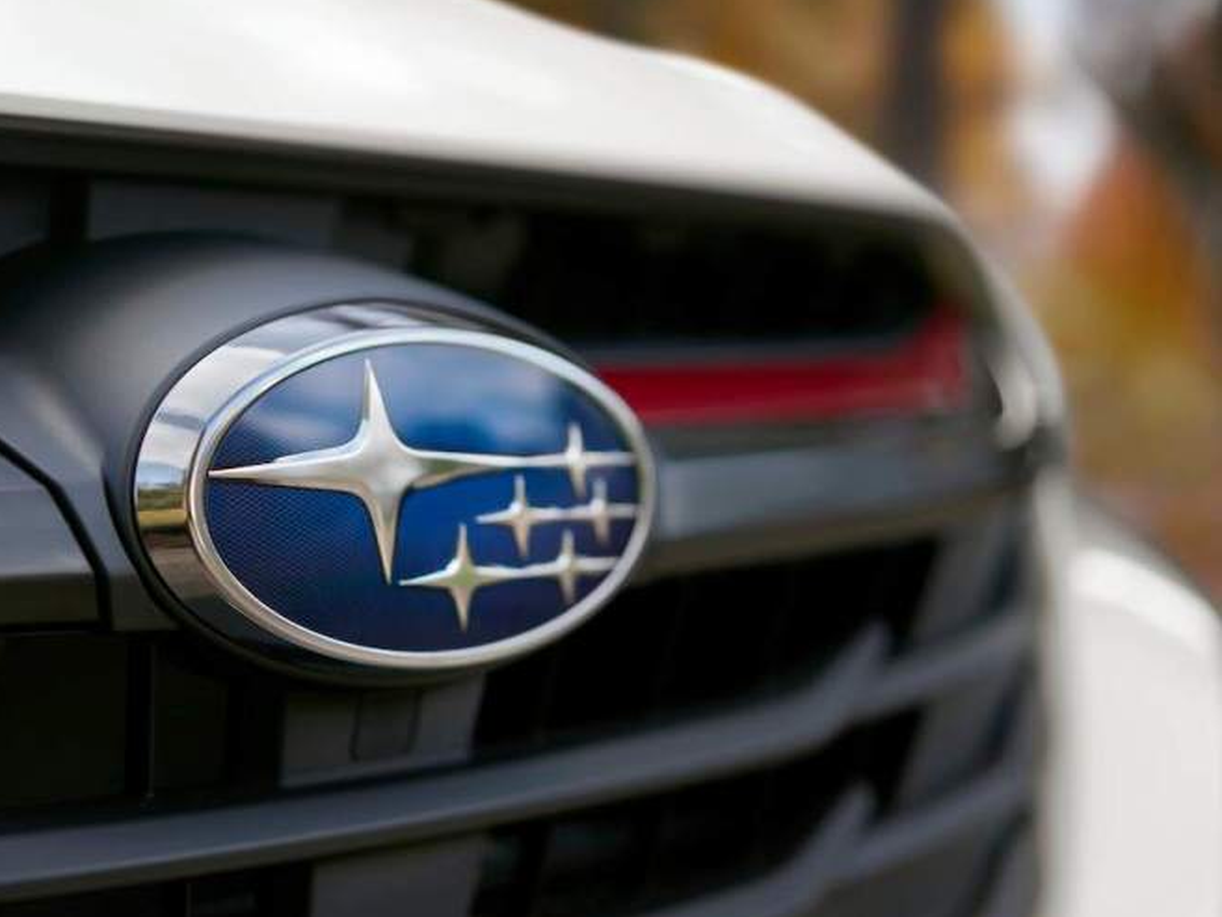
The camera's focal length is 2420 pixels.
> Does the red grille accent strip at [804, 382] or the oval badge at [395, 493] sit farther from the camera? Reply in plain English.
Between the red grille accent strip at [804, 382] and the oval badge at [395, 493], the one lying at greater depth is the red grille accent strip.
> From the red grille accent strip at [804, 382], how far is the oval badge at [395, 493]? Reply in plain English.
The distance of the red grille accent strip at [804, 382] from the oval badge at [395, 493] is about 25.9 cm.
